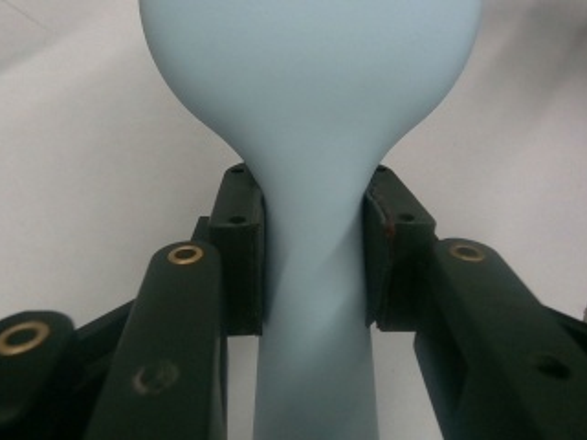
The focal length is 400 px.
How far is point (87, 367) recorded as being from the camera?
6.1cm

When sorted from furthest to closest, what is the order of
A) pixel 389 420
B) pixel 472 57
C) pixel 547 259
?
pixel 472 57
pixel 547 259
pixel 389 420

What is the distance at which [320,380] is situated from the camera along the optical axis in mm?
81

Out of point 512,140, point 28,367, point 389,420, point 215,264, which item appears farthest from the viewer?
point 512,140

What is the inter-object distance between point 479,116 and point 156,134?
15.9 centimetres

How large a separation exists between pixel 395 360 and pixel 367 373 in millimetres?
59

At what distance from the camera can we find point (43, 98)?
6.69 inches

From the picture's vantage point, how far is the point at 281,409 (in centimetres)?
8.3

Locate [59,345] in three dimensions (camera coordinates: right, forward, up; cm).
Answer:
(-3.3, 5.5, -1.8)

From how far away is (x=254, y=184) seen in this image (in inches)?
3.73

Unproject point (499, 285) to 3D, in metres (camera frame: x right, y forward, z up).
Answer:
(0.035, 0.068, -0.011)

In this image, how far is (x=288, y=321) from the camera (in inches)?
3.39

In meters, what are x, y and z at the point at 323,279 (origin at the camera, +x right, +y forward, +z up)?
(0.006, 0.086, -0.013)

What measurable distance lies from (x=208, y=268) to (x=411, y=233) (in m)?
0.039

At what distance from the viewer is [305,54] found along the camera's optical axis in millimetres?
69

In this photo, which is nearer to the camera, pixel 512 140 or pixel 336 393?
pixel 336 393

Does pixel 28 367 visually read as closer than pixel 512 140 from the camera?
Yes

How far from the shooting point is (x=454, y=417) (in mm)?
64

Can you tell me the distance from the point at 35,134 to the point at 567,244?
0.762 ft

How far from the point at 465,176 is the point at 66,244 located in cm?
16.9

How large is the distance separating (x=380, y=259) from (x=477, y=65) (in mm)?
190

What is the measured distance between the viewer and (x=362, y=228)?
9.2 cm

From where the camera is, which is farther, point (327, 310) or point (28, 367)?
point (327, 310)
